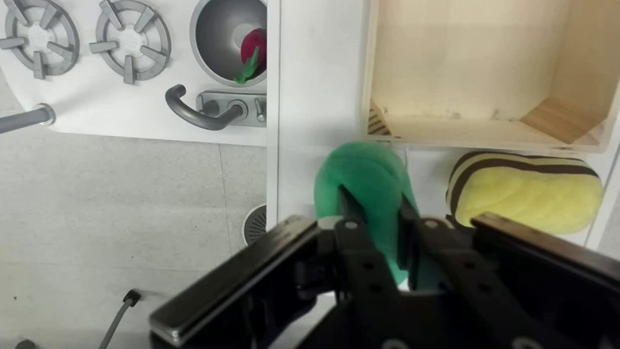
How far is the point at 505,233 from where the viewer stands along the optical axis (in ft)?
0.390

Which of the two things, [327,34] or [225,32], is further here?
[225,32]

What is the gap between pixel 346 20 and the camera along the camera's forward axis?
24.6 cm

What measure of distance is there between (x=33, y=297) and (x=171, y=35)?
1438 mm

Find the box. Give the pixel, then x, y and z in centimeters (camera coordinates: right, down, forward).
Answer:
(459, 68), at (9.9, -7.1, 24.4)

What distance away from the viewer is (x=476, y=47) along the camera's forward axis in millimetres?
239

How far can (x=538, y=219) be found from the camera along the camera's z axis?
227mm

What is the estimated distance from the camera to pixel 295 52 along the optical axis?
10.14 inches

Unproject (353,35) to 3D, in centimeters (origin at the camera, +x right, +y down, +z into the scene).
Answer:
(3.0, -9.4, 24.9)

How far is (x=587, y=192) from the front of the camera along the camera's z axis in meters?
0.224

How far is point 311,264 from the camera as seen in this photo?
11.8cm

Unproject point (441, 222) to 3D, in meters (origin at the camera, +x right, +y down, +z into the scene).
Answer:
(0.047, 0.017, 0.131)

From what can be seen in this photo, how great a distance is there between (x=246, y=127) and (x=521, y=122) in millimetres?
491

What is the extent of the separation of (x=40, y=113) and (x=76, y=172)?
2.157 feet

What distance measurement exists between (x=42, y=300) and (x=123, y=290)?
0.372 meters

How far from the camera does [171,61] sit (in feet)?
2.106

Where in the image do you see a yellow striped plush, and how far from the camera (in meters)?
(529, 193), 0.223 meters

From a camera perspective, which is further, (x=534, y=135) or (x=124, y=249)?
(x=124, y=249)
